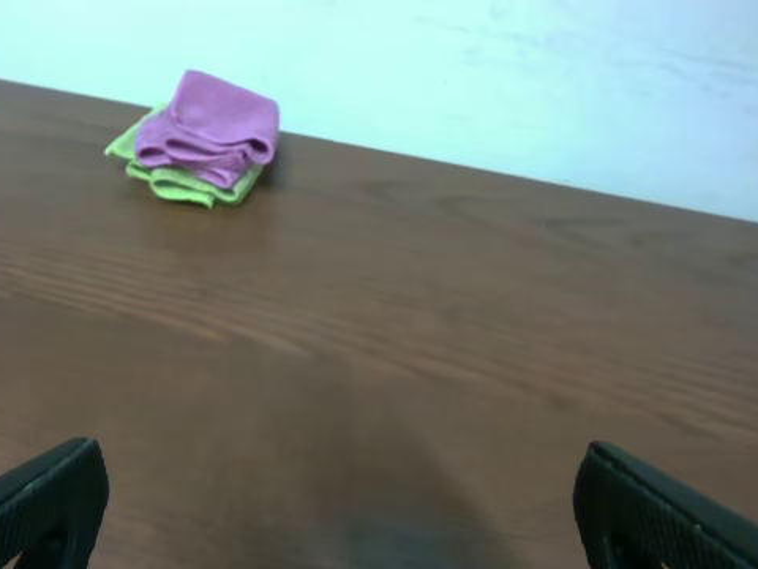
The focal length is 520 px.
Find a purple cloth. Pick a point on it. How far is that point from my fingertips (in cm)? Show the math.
Where the fingertips would meet: at (332, 467), depth ≈ 9.5 cm
Purple cloth: at (212, 133), depth ≈ 45.0 cm
Forward = object depth - fingertip depth = 45.0 - 9.5 = 35.5 cm
Right of the fingertips ≈ -10.9 cm
Down from the fingertips ≈ -16.7 cm
Distance = sqrt(forward^2 + right^2 + down^2) = sqrt(35.5^2 + (-10.9)^2 + (-16.7)^2) = 40.7 cm
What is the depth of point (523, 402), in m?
0.345
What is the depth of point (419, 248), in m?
0.470
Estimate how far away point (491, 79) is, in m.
0.579
